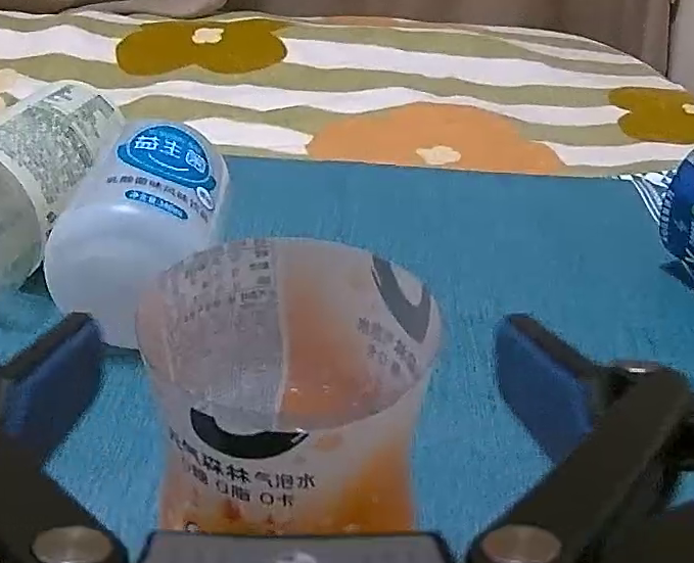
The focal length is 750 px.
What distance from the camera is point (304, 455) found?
12.9cm

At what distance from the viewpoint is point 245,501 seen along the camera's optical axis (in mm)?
136

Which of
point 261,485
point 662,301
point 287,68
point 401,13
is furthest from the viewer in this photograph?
point 401,13

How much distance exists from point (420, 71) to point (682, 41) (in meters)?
0.651

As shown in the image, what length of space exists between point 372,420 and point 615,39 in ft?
5.065

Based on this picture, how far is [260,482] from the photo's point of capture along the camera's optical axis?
0.435ft

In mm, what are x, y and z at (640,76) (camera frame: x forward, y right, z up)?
(1149, 485, 318)

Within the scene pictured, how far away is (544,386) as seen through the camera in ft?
0.390

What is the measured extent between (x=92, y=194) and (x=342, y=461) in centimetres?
15.1

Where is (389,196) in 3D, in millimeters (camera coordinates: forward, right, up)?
(382, 22, 42)

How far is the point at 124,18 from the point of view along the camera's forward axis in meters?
1.209

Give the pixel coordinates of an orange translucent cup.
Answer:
(292, 386)

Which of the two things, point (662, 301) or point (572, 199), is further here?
point (572, 199)

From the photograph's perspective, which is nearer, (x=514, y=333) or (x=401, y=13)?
(x=514, y=333)

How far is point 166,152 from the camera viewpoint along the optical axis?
269mm

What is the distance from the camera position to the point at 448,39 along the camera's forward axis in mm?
1154

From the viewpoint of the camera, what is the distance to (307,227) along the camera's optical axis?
348 millimetres

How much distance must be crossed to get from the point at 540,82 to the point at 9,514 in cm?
110.8
